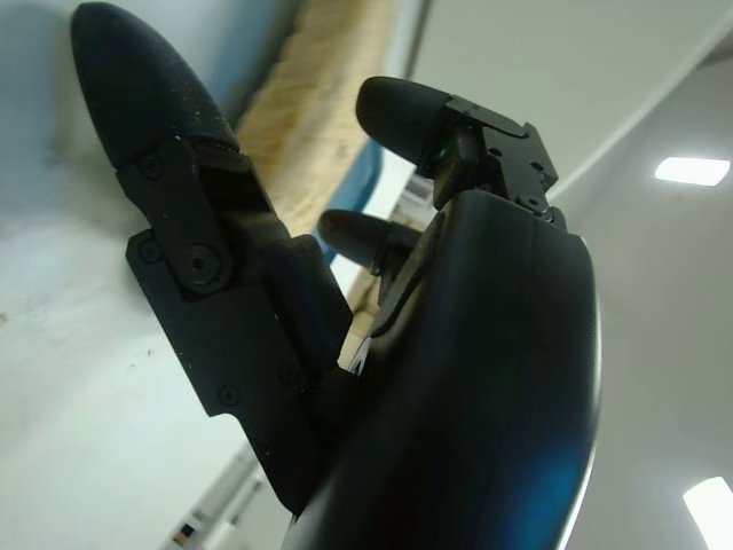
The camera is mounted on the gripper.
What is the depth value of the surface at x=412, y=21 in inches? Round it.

10

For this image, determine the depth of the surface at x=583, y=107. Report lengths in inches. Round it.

10

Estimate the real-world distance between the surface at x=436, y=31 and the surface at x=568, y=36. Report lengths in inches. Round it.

3

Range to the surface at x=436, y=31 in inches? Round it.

10

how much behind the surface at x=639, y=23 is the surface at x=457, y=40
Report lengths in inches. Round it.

2

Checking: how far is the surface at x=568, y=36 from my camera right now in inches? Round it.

8

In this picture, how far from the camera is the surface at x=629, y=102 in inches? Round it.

9

